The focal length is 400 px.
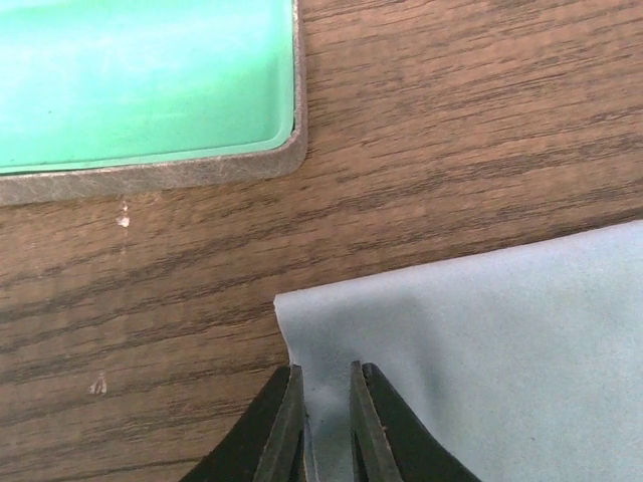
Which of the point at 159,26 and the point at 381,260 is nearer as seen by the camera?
the point at 381,260

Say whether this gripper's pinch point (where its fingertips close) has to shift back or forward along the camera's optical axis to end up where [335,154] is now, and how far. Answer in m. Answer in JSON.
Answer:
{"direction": "forward", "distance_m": 0.021}

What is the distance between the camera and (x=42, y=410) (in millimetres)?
108

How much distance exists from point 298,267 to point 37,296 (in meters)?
0.080

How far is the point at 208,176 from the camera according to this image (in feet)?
0.354

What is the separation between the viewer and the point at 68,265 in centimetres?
11.8

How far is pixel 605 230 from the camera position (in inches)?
3.88

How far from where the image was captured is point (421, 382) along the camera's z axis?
95mm

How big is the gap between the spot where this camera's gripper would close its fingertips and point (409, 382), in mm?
20

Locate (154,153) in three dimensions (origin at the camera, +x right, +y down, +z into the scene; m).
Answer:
(-0.053, -0.028, 0.122)

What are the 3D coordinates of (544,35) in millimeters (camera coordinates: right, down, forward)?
(65, -63, 117)

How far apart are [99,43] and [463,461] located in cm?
16.9

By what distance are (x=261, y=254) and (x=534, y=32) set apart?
4.14 inches

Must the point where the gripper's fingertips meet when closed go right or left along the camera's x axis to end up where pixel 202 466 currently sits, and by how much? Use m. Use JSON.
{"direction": "left", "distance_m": 0.018}

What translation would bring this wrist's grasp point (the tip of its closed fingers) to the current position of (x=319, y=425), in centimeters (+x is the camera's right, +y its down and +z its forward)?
(-0.2, 1.0, 0.1)

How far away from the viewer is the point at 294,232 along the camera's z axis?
0.366ft

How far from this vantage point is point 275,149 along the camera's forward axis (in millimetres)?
99

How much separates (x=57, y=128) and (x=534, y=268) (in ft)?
0.495

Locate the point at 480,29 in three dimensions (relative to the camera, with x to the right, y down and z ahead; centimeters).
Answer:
(4.8, -6.6, 12.0)

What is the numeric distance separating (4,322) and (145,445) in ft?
0.191

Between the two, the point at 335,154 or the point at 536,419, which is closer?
the point at 536,419

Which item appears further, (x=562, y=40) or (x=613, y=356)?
(x=562, y=40)

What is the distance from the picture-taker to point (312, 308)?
0.328 feet

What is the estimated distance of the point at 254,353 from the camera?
0.342ft
